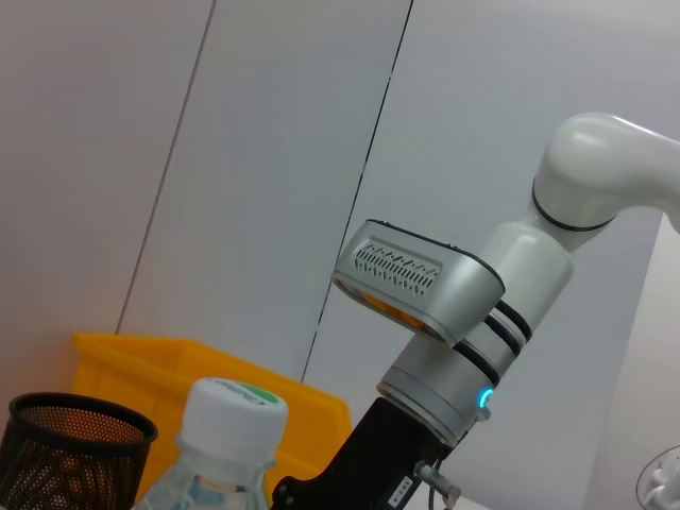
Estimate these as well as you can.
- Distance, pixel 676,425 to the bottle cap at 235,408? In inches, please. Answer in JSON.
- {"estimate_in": 89.2}
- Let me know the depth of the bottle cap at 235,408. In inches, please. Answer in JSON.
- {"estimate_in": 7.6}
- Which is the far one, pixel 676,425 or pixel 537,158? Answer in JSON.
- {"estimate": "pixel 676,425"}
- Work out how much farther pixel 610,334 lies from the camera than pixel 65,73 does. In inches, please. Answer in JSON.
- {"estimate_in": 14.1}
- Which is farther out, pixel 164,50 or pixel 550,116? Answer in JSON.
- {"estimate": "pixel 550,116"}
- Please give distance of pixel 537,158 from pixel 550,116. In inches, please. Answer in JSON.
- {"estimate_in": 2.3}
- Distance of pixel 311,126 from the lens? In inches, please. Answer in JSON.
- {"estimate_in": 31.3}
